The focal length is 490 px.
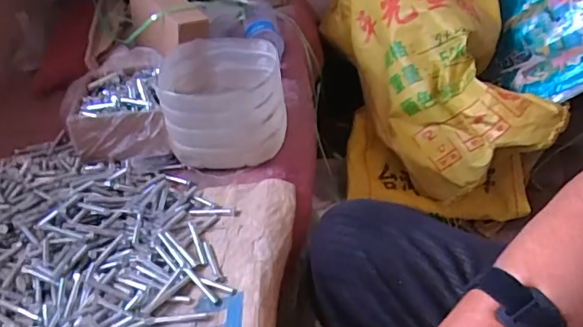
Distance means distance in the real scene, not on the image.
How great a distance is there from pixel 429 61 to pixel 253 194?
0.513 meters

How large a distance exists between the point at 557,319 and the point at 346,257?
0.649 feet

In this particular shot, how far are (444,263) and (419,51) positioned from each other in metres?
0.579

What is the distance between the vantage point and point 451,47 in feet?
2.973

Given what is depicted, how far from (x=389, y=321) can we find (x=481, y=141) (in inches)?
21.04

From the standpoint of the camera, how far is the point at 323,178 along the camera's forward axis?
1063 millimetres

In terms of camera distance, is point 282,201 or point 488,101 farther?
point 488,101

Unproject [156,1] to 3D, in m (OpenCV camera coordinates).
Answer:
(-0.208, -0.250, 0.761)

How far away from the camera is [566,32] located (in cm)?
96.5

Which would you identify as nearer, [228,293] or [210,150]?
[228,293]

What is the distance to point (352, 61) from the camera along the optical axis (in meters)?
1.147

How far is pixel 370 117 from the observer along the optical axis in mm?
1045

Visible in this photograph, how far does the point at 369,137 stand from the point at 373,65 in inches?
5.89

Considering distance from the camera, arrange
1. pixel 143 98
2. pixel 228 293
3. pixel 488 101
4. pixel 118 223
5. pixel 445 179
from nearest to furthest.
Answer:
1. pixel 228 293
2. pixel 118 223
3. pixel 143 98
4. pixel 488 101
5. pixel 445 179

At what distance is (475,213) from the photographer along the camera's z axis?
1.003m

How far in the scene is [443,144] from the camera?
3.105 feet

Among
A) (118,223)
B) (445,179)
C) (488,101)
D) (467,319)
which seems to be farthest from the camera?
(445,179)

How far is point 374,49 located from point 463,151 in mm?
272

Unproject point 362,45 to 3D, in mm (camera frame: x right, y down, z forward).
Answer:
(145, -244, 1014)

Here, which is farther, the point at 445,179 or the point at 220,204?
the point at 445,179

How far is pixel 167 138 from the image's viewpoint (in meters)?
0.626

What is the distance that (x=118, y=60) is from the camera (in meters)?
0.742

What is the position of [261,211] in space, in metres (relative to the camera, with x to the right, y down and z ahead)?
(-0.034, 0.055, 0.566)
